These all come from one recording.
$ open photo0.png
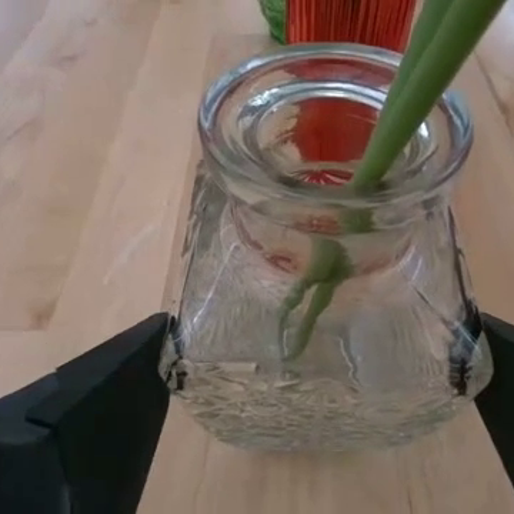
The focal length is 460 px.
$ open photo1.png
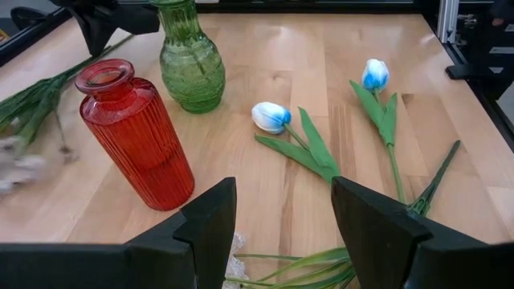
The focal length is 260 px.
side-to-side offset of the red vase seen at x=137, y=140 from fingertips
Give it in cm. Left by 9.4 cm.
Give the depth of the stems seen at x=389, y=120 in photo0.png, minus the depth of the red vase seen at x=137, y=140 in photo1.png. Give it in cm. -10.6 cm.
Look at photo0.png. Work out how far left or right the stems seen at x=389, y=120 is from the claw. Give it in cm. Right by 0.7 cm.
